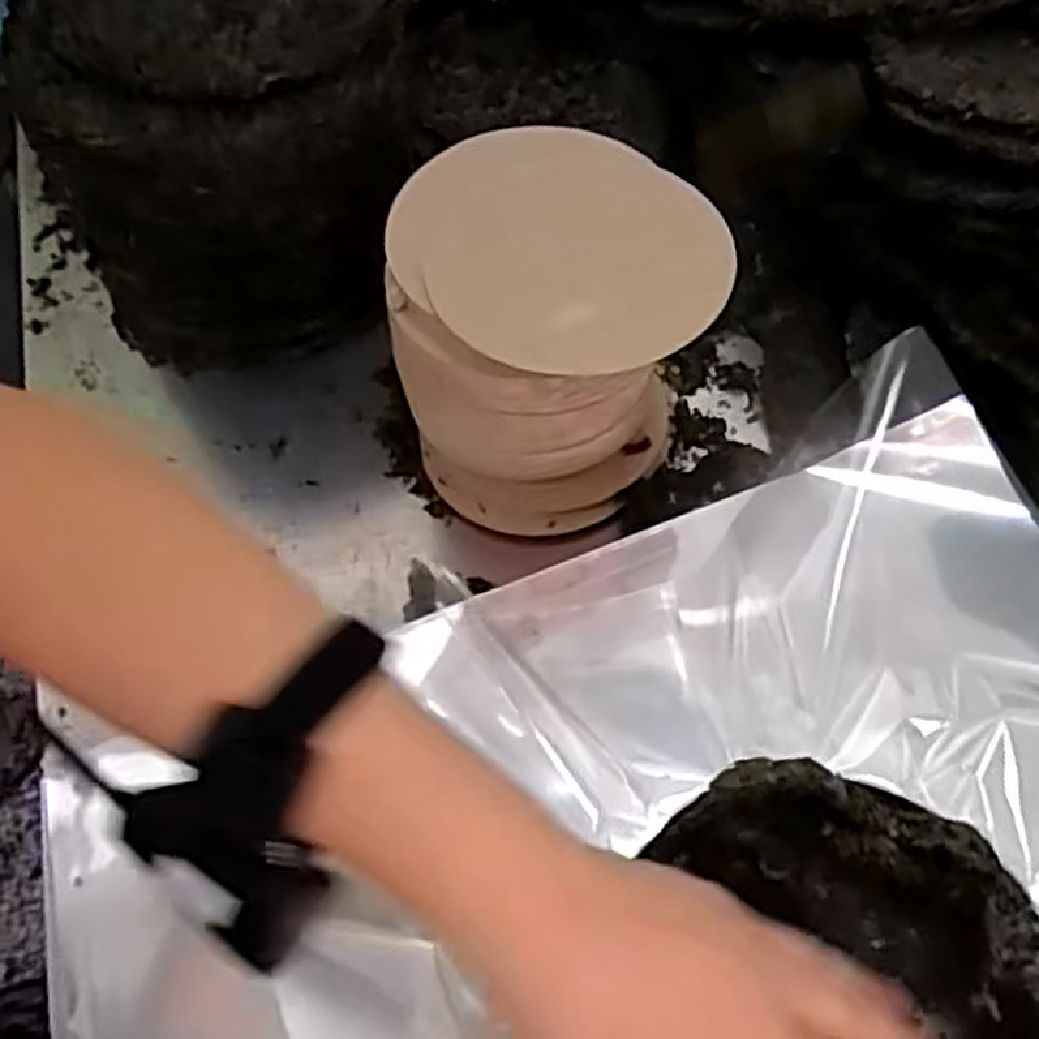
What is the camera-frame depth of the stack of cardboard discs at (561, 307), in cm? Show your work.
Edge pixels: (556, 126), (556, 538)
Actual span across the view ≈ 21.4 cm
Span in the image = 538 − 126 = 412 px
Focal length ≈ 970 px
Depth = focal length × actual span / span in the image = 970 × 21.4 / 412 = 50.4 cm
